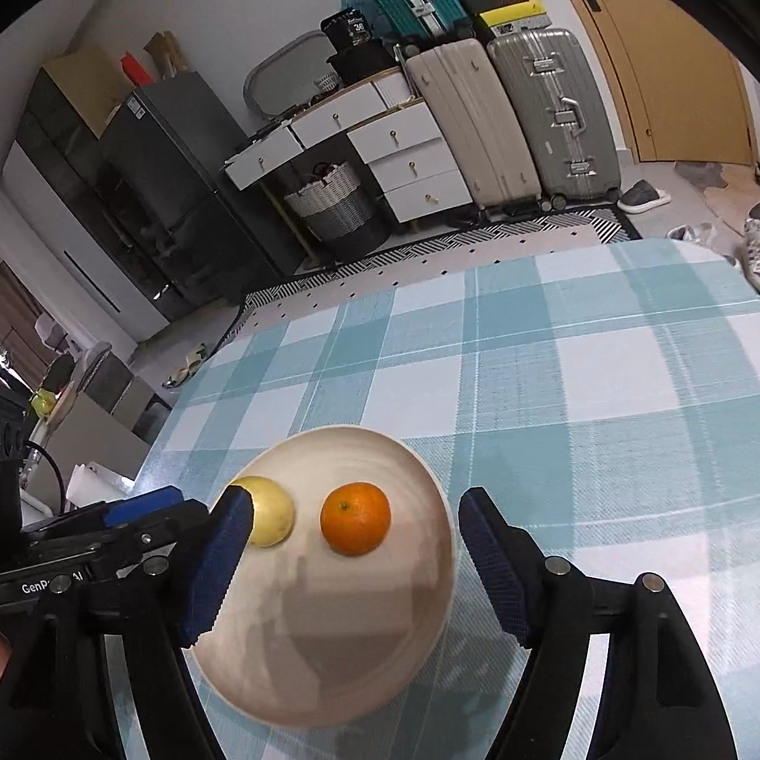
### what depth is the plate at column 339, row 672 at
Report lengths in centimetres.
Approx. 15.5 cm.

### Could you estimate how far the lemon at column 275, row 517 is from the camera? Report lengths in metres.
Approx. 0.221 m.

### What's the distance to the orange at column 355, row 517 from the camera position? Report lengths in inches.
Approx. 7.2 in.

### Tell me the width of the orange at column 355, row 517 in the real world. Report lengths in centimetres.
Approx. 4.0 cm.

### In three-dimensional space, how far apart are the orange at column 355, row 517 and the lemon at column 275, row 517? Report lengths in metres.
Approx. 0.066 m.

